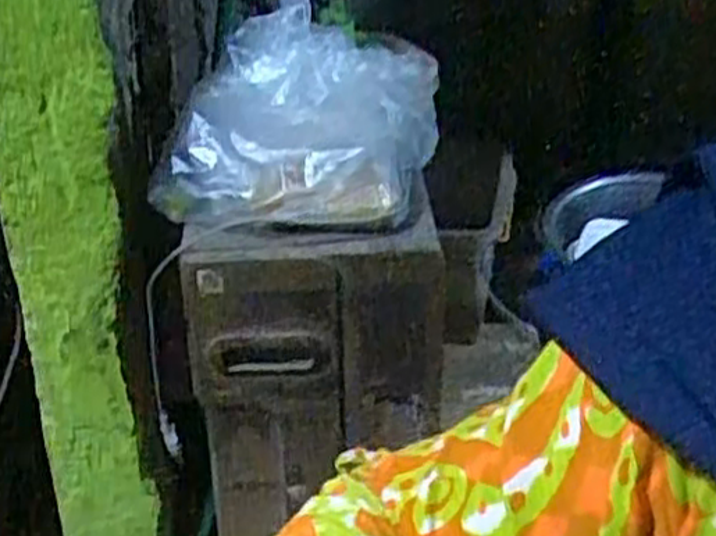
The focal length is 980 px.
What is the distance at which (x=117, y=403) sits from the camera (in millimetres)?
1032

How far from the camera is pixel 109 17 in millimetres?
1066

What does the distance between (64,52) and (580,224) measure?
66.6 cm

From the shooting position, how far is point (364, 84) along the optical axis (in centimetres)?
83.6

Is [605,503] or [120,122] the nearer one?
[605,503]

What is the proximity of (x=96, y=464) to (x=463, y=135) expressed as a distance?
611mm

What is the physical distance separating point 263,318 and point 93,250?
18.3cm

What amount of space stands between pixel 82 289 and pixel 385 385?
1.026ft

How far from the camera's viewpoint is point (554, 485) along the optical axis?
0.320 meters

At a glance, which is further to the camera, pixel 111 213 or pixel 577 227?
pixel 577 227

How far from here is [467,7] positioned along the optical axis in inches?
44.10

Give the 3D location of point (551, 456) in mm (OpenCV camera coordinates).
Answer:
(62, 60, 319)

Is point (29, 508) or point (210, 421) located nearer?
point (210, 421)

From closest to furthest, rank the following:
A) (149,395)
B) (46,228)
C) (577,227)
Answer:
1. (46,228)
2. (149,395)
3. (577,227)

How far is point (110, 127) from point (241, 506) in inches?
16.37

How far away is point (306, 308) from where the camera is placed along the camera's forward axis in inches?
34.88

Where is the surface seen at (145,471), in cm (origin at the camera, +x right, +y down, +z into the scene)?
(-24.0, 23.1, 109.5)

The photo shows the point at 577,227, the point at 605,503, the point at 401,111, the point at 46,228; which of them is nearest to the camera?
the point at 605,503

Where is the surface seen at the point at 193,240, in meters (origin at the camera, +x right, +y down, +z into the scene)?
(-0.146, -0.024, 0.866)

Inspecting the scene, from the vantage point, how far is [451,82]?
3.887 ft

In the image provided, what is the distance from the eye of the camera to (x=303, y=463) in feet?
3.265

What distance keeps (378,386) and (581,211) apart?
0.402m

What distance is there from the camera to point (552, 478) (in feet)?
1.049
